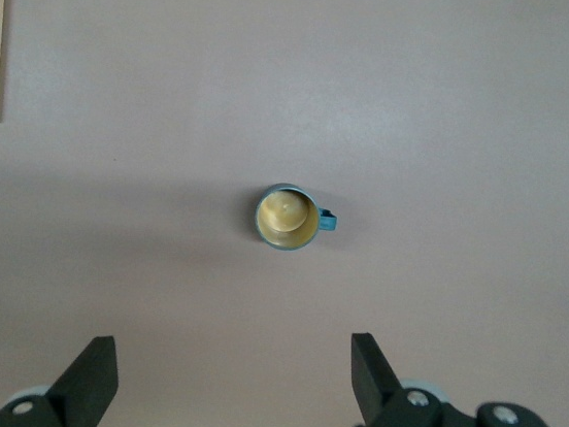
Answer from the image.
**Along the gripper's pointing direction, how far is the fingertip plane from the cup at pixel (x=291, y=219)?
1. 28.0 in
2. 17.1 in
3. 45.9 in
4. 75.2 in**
2

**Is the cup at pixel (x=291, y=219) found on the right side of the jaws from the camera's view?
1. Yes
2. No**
1

